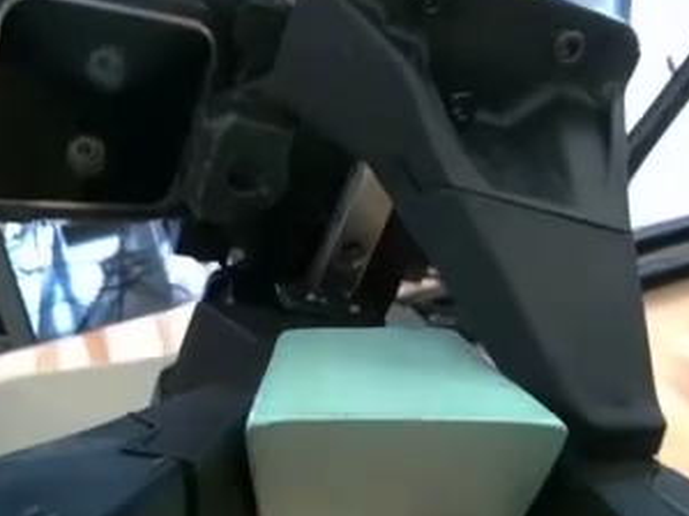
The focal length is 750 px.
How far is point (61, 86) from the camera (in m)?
0.139
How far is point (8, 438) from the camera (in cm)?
46.9
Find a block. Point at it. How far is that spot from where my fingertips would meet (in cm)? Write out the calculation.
Where the fingertips would meet: at (369, 411), depth: about 11.0 cm
Block: at (402, 443), depth: about 8.1 cm
Ahead = object depth - fingertip depth = 8.1 - 11.0 = -2.9 cm
Right of the fingertips: about 0.1 cm
Down from the fingertips: about -0.2 cm
Total distance = sqrt(ahead^2 + right^2 + down^2) = sqrt((-2.9)^2 + 0.1^2 + (-0.2)^2) = 2.9 cm
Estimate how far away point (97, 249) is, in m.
2.560
